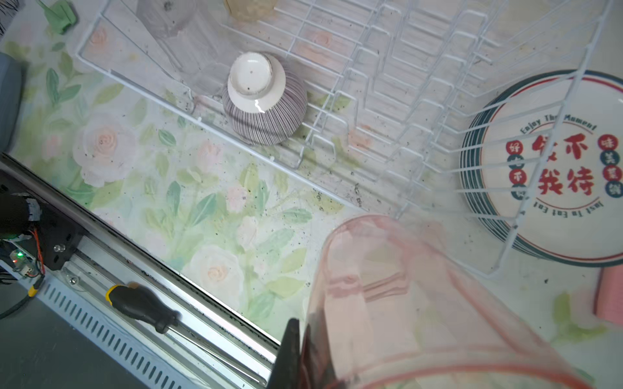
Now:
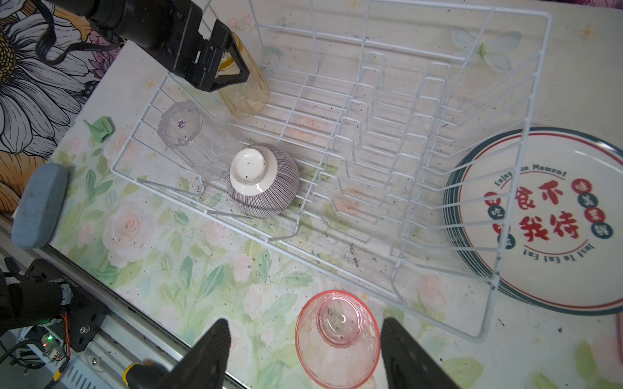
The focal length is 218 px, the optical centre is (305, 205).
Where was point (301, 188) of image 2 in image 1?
[307, 117]
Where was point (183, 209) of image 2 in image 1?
[170, 126]
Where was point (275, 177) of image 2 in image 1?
[283, 93]
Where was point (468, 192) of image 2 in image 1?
[493, 135]
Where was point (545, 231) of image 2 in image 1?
[560, 186]
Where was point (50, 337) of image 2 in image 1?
[20, 254]
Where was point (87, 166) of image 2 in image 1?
[46, 64]
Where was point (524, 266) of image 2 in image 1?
[532, 217]
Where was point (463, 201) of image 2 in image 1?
[487, 143]
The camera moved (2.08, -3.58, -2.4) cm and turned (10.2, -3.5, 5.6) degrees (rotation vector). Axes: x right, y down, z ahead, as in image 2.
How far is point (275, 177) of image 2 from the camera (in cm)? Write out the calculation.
In image 1: (283, 93)
Lens distortion: small, but non-square pixels can throw off triangulation
Depth ≈ 29.5 cm
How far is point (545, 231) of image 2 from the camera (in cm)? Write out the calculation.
In image 1: (560, 186)
Lens distortion: small
Corrected for the turn = (560, 186) rotated by (-10.2, 3.5, -5.6) degrees = (590, 198)
Disparity in x = 590 - 545 = 45 px
Pixels from centre = 590 - 305 = 285 px
Depth = (focal length * move right - pixels from centre * move ahead) / disparity = (218 * 2.08 - 285 * (-2.4)) / 45 = (453.44 - (-684)) / 45 = 1137.44 / 45 = 25.3 cm
